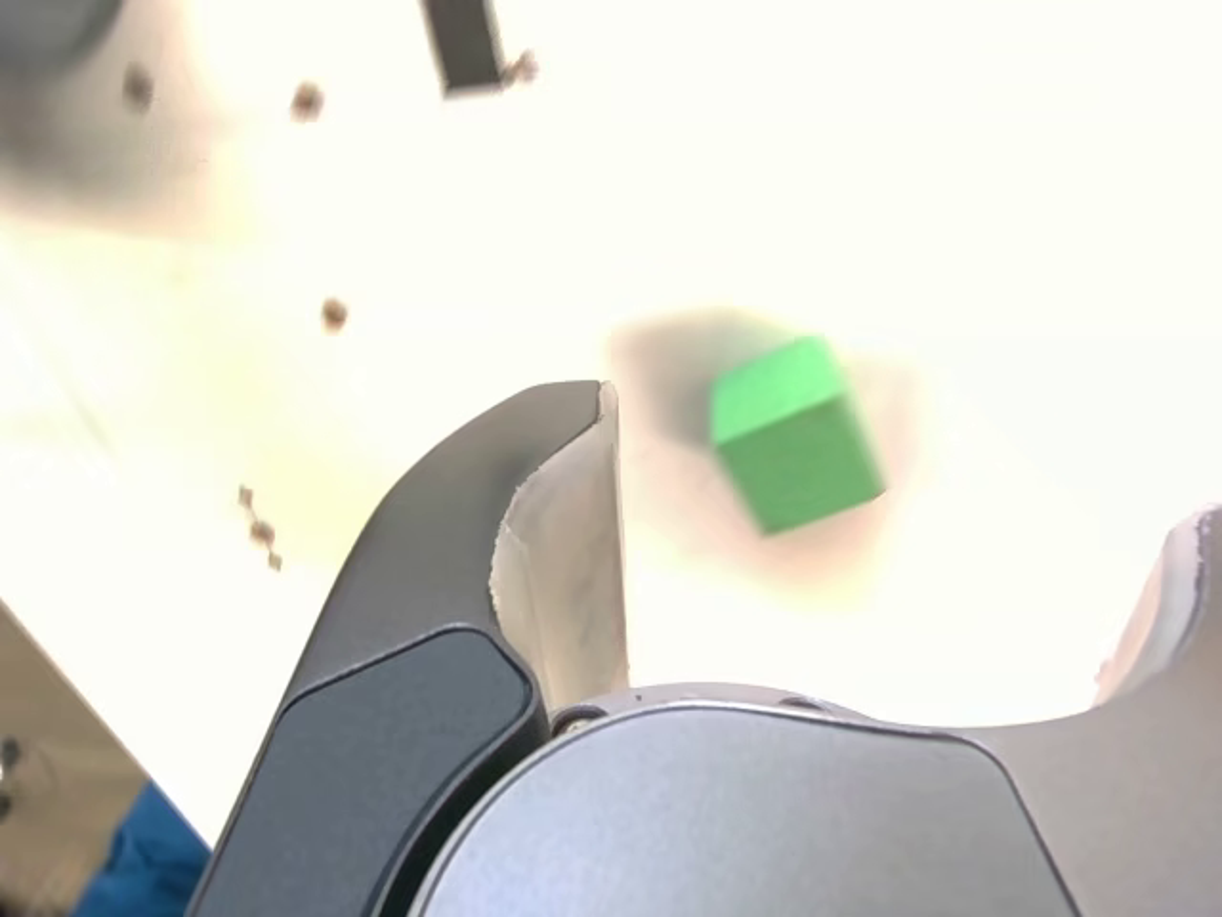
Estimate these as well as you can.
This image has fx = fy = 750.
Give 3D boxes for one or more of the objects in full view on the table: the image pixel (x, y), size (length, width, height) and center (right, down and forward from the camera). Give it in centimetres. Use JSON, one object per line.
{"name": "green cube", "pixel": [787, 430], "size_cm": [4.1, 4.0, 4.1], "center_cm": [5.8, -1.0, 23.8]}

